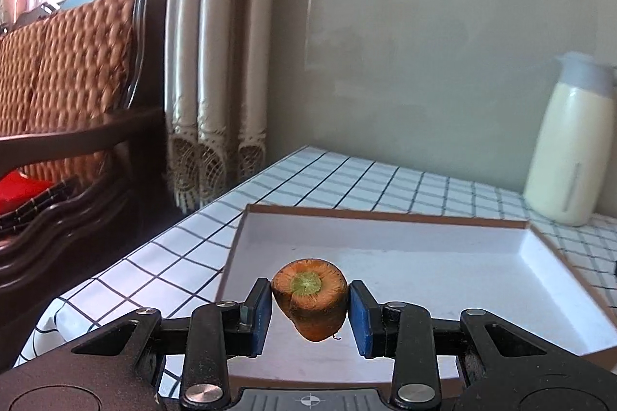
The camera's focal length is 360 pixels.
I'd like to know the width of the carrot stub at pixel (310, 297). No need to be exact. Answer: 3 cm.
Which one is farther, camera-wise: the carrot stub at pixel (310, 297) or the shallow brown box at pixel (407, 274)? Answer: The shallow brown box.
